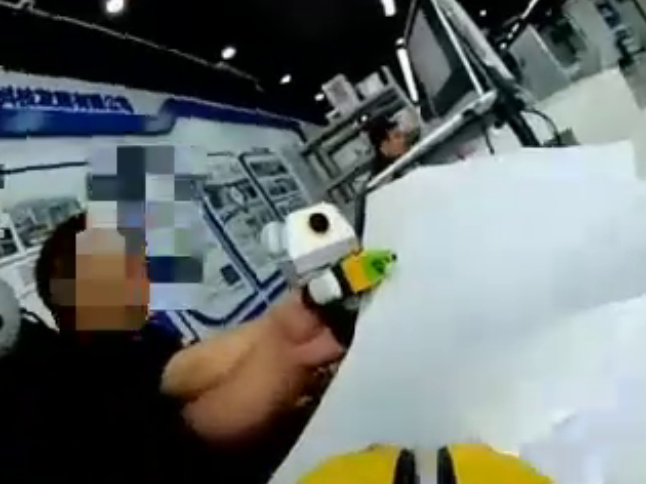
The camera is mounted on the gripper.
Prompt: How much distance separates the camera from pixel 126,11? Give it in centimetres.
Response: Roughly 245.6 centimetres.

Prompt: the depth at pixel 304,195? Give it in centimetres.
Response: The depth is 454.4 centimetres.

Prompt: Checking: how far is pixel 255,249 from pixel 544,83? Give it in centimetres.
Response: About 286.4 centimetres, straight-line.

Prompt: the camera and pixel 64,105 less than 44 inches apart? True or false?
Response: false

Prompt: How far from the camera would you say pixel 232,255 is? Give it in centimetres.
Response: It's about 273.7 centimetres away.

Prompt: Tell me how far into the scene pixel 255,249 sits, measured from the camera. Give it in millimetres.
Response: I'd say 3032 millimetres.

